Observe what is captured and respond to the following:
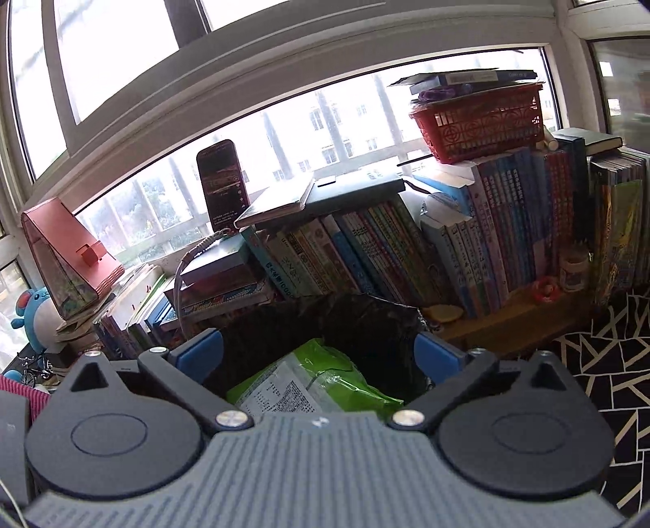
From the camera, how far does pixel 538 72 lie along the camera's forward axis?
16.78 inches

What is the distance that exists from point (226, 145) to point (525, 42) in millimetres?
619

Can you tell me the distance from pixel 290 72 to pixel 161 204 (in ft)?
1.37

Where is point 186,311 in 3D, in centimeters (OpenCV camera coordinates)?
(-21.1, 7.8, 43.6)

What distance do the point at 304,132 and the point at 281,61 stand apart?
0.486ft

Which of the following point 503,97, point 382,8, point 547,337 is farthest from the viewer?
point 547,337

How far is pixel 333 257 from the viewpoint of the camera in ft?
1.42

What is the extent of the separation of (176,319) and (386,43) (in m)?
0.56

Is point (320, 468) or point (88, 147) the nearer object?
point (320, 468)

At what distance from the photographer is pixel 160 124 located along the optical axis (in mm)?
454

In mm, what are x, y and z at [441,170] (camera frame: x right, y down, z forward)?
(172, -131, 401)

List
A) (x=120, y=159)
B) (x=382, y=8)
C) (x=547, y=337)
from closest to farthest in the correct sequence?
(x=382, y=8)
(x=547, y=337)
(x=120, y=159)

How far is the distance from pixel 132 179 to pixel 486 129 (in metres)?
0.72

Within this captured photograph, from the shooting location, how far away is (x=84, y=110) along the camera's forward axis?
0.43 m

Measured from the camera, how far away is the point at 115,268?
507 mm

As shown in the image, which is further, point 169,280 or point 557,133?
point 169,280

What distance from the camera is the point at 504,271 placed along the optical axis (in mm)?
403

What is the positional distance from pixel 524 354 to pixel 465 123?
37.0 cm

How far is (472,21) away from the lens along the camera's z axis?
364mm

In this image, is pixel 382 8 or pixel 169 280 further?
pixel 169 280

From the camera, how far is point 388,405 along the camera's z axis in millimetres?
240

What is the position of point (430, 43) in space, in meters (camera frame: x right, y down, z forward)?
(0.183, -0.370, 0.394)

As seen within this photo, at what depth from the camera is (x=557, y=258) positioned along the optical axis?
39.4cm
